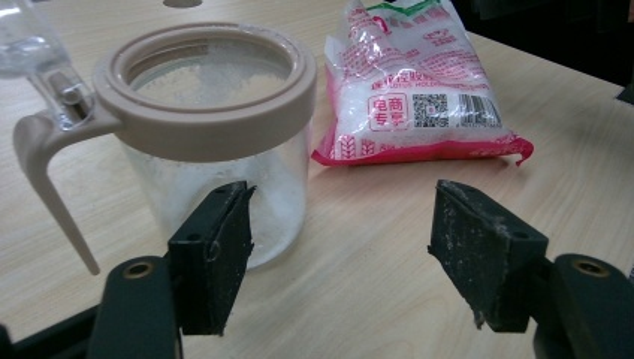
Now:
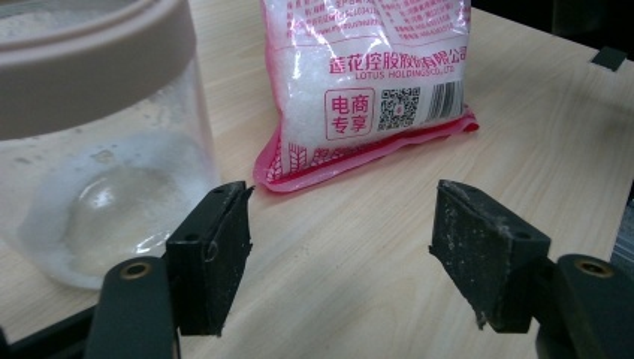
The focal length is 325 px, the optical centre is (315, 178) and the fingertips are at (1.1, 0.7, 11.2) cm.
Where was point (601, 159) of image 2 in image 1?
[625, 187]
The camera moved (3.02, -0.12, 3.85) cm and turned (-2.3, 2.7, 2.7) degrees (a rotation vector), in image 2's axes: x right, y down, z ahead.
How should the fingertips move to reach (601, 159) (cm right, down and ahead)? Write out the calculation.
In image 1: (625, 187)
Lens distortion: small
With the camera's turn undone = (625, 187) rotated by (2.3, -2.7, -2.7) degrees = (597, 160)
Shift in x = 597 - 601 = -4 px, too small to triangulate
Depth ≈ 20.4 cm
Right of the camera ≈ 18.2 cm
Down from the camera ≈ -1.2 cm
Offset = (right, down, depth) - fingertips = (18.2, -1.2, 20.4) - (1.1, 0.7, 11.2) = (17.1, -1.9, 9.2) cm
Between the fingers? no
